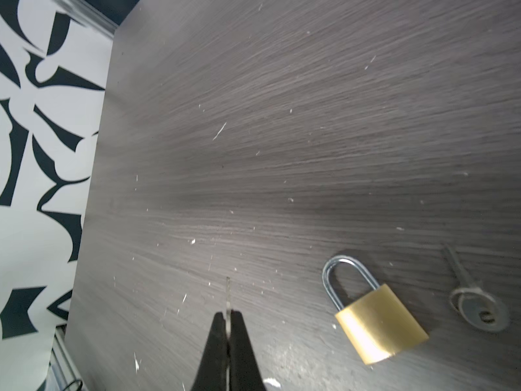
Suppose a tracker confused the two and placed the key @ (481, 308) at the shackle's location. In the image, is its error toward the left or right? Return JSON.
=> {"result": "left"}
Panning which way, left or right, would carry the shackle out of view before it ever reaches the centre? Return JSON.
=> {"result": "left"}
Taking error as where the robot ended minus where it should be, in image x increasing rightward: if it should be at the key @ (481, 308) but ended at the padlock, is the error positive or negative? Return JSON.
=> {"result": "negative"}
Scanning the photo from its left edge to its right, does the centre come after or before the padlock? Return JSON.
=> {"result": "before"}
